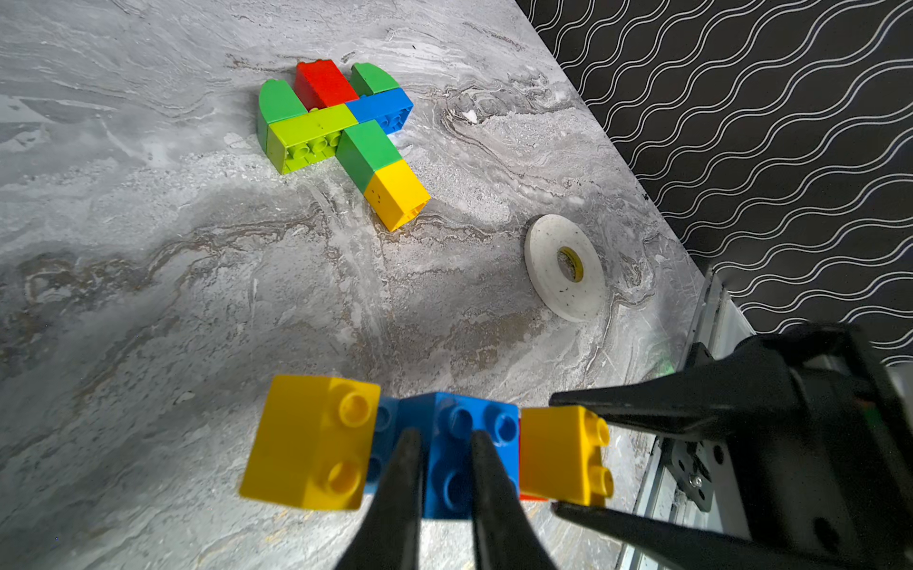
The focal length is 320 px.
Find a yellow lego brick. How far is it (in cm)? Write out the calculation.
Location: (315, 432)
Edges: (257, 432), (370, 451)
Size in pixels = sqrt((370 - 257)^2 + (451 - 432)^2) = 115 px
True size ≈ 3.5 cm
Depth = focal length * true size / size in pixels = 320 * 3.5 / 115 = 9.7 cm
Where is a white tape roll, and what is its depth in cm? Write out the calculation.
Location: (575, 298)
Edges: (543, 216), (585, 319)
Size in pixels = sqrt((585 - 543)^2 + (319 - 216)^2) = 111 px
True size ≈ 11.8 cm
Depth = focal length * true size / size in pixels = 320 * 11.8 / 111 = 34.0 cm
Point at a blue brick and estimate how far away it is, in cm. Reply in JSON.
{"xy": [385, 108], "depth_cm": 27.4}
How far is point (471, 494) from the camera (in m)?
0.086
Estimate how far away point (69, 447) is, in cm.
14.5
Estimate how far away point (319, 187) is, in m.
0.252
